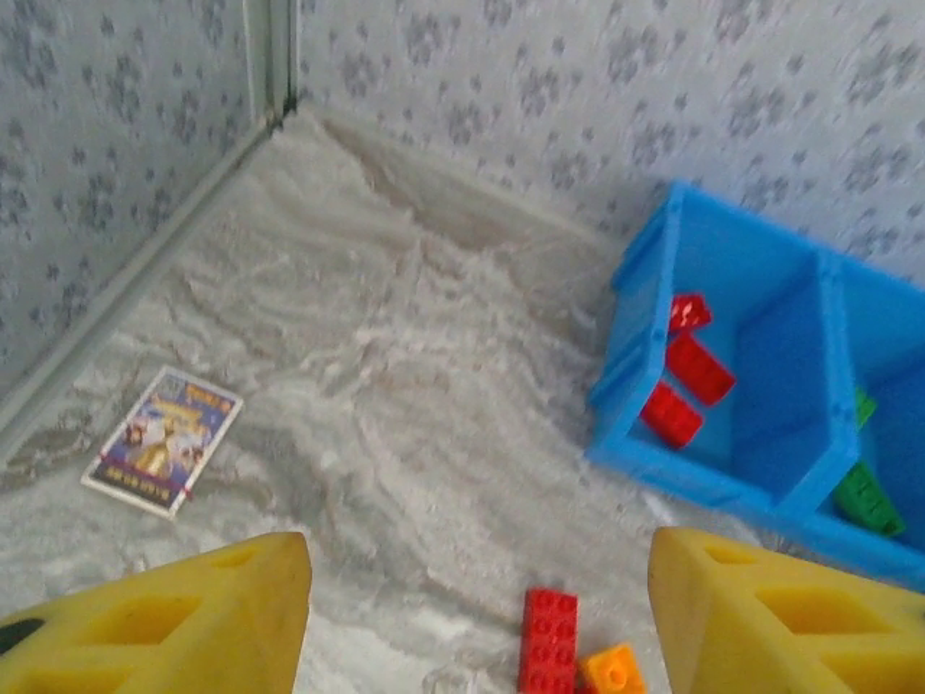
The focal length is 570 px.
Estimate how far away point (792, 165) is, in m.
0.501
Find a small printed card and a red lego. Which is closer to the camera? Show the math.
Small printed card: at (152, 459), depth ≈ 35.8 cm
Red lego: at (704, 376), depth ≈ 50.3 cm
Depths: 35.8 < 50.3
Closer: small printed card
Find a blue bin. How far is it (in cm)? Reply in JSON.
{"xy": [811, 324], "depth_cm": 45.7}
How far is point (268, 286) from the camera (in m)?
0.462
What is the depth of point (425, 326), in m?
0.482
